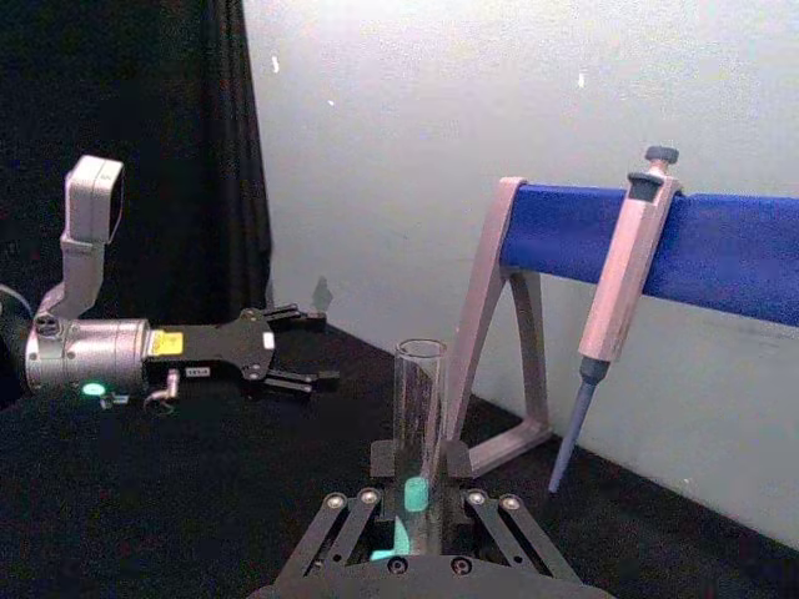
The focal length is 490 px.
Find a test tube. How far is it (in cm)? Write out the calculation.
Location: (420, 358)
Opposite edges: (395, 446), (441, 447)
Apparent span = √((441 - 395)² + (447 - 446)²) = 46 px
Actual span ≈ 1.3 cm
Distance = focal length × actual span / apparent span = 490 × 1.3 / 46 = 13.8 cm
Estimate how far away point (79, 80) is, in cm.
82.4
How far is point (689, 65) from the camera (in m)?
0.390
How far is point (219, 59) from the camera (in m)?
0.938
